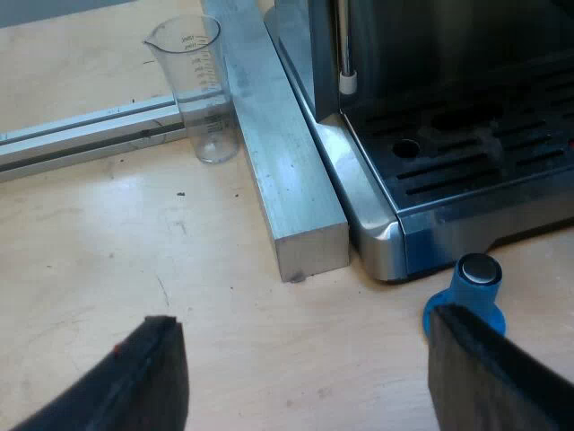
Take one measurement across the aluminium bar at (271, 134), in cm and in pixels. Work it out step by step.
True size ≈ 5.0 cm
Opposite edges: (245, 142), (306, 124)
Size in pixels = √((306 - 245)² + (142 - 124)²) = 64 px
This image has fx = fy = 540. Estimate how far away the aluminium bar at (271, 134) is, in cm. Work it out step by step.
Depth = focal length · true size / size in pixels = 540 · 5.0 / 64 = 42.2 cm
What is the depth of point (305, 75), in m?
0.44
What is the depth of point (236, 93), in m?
0.46
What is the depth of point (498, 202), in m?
0.36
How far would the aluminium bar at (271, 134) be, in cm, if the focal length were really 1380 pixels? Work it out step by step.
Depth = focal length · true size / size in pixels = 1380 · 5.0 / 64 = 107.8 cm
